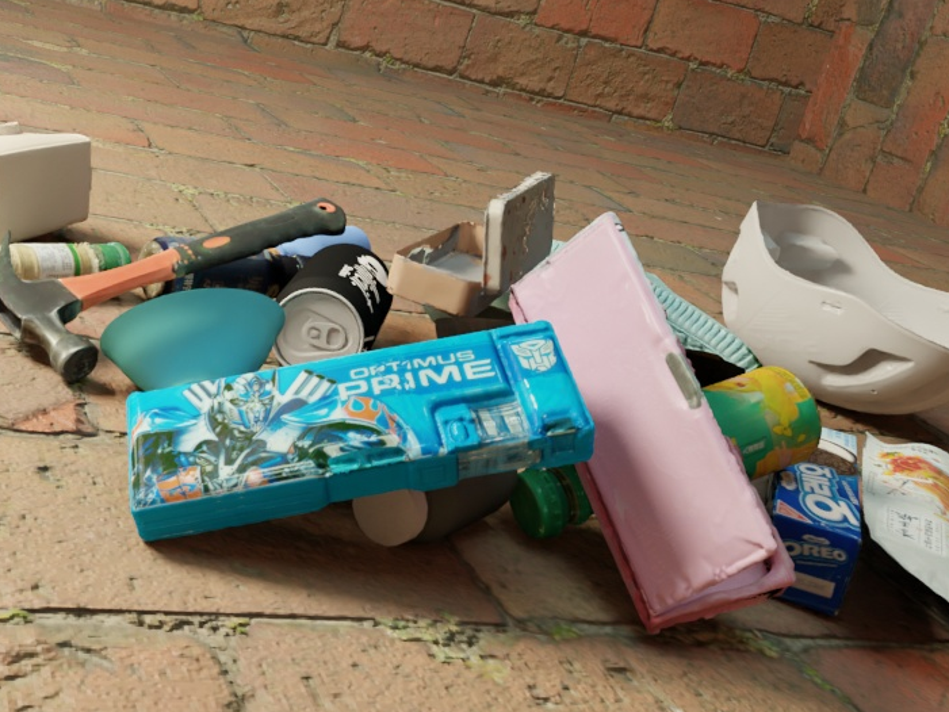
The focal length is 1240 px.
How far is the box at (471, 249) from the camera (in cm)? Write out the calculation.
Edge pixels: (389, 291), (554, 198)
Real span ≈ 15.5 cm
Apparent span = √((554 − 389)² + (291 − 198)²) = 189 px
Depth = focal length × real span / apparent span = 1240 × 15.5 / 189 = 101.7 cm
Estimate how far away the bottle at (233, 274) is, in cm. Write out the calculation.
Edge pixels: (142, 296), (304, 258)
Real span ≈ 13.9 cm
Apparent span = √((304 − 142)² + (296 − 258)²) = 166 px
Depth = focal length × real span / apparent span = 1240 × 13.9 / 166 = 103.8 cm
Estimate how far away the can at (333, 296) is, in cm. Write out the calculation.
Edge pixels: (333, 245), (333, 358)
Real span ≈ 8.8 cm
Apparent span = 358 − 245 = 113 px
Depth = focal length × real span / apparent span = 1240 × 8.8 / 113 = 96.6 cm
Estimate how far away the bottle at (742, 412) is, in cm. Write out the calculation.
Edge pixels: (510, 509), (815, 400)
Real span ≈ 20.7 cm
Apparent span = √((815 − 510)² + (509 − 400)²) = 324 px
Depth = focal length × real span / apparent span = 1240 × 20.7 / 324 = 79.2 cm
